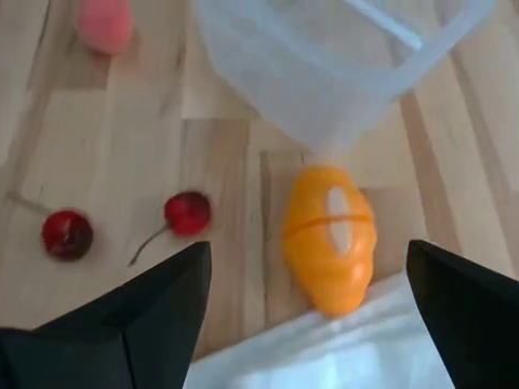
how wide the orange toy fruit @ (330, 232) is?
1.6 inches
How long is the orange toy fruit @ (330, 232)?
2.6 inches
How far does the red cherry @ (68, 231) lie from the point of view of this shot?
6.1 inches
